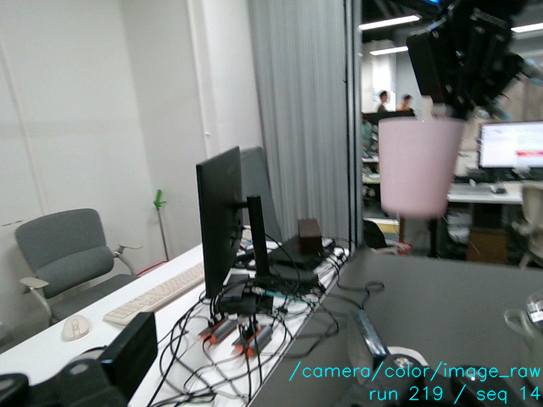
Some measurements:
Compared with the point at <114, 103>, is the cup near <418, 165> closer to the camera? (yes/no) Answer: Yes.
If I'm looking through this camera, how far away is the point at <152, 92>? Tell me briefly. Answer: Around 2.37 m.
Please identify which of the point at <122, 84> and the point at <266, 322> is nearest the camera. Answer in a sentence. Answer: The point at <266, 322> is closer to the camera.
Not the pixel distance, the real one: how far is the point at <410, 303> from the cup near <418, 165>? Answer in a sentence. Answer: It's about 0.74 m.
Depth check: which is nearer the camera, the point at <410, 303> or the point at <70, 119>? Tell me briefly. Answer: The point at <410, 303>, I think.
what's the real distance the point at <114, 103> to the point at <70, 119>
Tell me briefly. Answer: Roughly 0.36 m.
